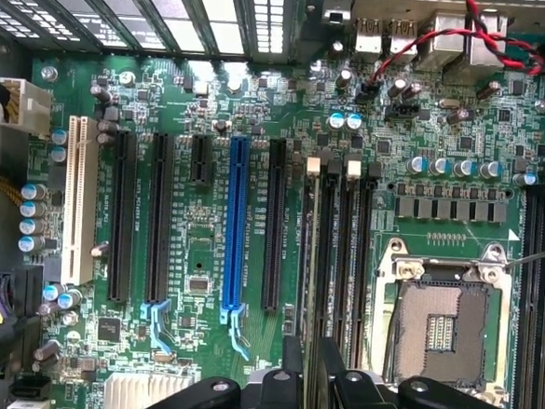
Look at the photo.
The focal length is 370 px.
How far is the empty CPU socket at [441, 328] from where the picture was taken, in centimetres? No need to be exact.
That's 20 centimetres.
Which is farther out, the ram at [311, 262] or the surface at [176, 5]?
The ram at [311, 262] is the farther one.
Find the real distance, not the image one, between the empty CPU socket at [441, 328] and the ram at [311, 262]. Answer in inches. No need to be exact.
Best guess: 3 inches.
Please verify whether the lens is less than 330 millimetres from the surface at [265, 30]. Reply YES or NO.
YES.
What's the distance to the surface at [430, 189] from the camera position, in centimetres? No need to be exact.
It's roughly 20 centimetres from the lens.
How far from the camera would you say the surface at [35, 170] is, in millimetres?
Depth: 201 millimetres.
